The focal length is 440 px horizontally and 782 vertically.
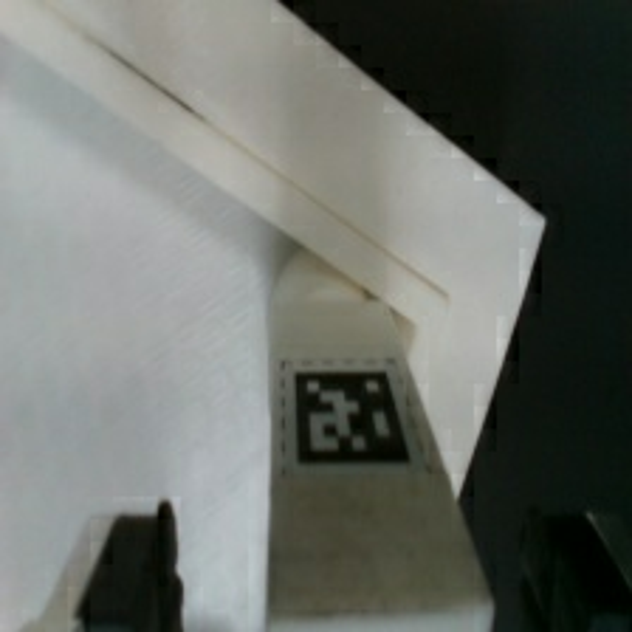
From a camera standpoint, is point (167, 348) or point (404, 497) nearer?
point (404, 497)

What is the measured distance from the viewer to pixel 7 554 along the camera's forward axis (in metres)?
0.150

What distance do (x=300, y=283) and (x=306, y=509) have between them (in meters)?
0.060

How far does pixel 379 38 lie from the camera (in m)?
0.132

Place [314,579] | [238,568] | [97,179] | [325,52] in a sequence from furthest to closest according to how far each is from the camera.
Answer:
[238,568], [97,179], [325,52], [314,579]

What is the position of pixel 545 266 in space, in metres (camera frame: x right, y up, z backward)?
(0.077, 0.009, -0.153)

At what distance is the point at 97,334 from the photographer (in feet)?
0.454

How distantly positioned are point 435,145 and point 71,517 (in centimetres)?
13.4

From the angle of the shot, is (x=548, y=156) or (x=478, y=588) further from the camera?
(x=548, y=156)

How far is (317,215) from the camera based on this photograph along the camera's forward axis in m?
0.112

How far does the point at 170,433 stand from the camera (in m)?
0.148

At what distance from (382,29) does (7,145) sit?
0.108 m

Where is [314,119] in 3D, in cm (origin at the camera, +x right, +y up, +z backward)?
(-0.1, 2.6, -10.7)

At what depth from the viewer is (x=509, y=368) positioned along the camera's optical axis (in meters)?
0.159

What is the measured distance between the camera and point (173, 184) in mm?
132

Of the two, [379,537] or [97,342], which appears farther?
[97,342]

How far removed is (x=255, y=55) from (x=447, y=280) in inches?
2.33

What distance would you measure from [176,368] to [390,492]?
0.302 feet

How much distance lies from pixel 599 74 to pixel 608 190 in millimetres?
22

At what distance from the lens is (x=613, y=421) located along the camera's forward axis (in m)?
0.169

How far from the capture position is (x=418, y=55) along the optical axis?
0.134m

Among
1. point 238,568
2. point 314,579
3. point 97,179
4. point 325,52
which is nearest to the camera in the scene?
point 314,579

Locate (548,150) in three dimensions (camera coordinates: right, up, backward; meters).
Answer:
(0.074, 0.029, -0.145)
